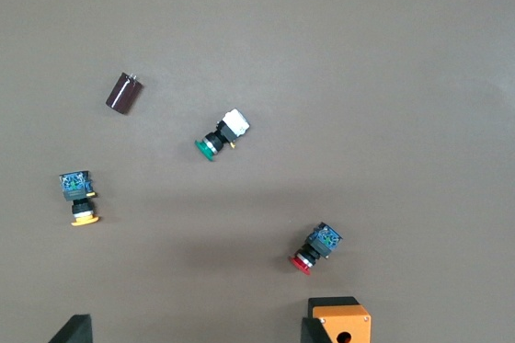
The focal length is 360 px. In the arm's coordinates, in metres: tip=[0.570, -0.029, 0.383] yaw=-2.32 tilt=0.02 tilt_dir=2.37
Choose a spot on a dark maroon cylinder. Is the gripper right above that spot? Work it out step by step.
Dark maroon cylinder: at (125, 92)
Spot straight below the gripper: (213, 200)
Gap right in the picture ≈ -0.119 m
Gap up in the picture ≈ 0.159 m
Picture right, in the arm's axes = (cos(yaw), sin(yaw)) = (cos(-2.32), sin(-2.32)) = (-0.681, -0.732)
Picture up, in the arm's axes = (-sin(yaw), cos(yaw)) = (0.732, -0.681)
Move = gap right × picture right + gap up × picture up = -0.119 × (-0.681, -0.732) + 0.159 × (0.732, -0.681) = (0.197, -0.021) m
New position = tip + move = (0.570, -0.029) + (0.197, -0.021) = (0.767, -0.050) m
Length of the move = √(0.197² + (-0.021)²) = 0.198 m
Lined up (within 0.02 m)? 0.198 ≥ 0.02, so no
